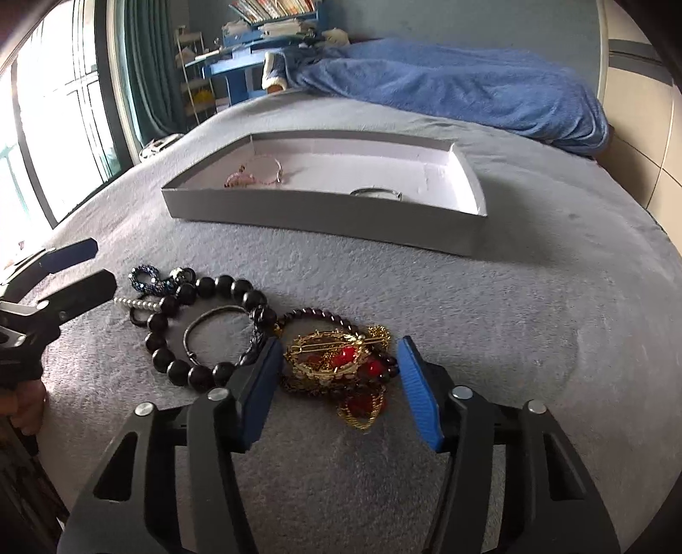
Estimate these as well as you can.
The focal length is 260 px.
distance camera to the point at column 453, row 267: 174mm
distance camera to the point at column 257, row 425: 72mm
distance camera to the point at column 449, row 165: 288mm
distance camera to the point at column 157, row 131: 1357mm
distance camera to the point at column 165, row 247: 205mm
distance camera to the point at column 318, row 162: 315mm
